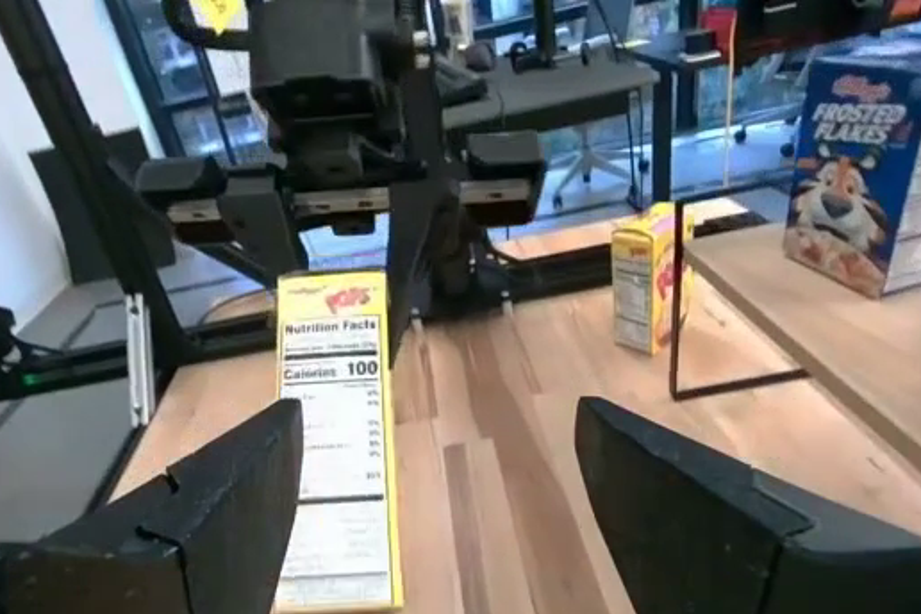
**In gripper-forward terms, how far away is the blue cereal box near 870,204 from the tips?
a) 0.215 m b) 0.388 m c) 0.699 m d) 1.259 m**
a)

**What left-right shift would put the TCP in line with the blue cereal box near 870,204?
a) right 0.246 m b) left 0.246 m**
a)

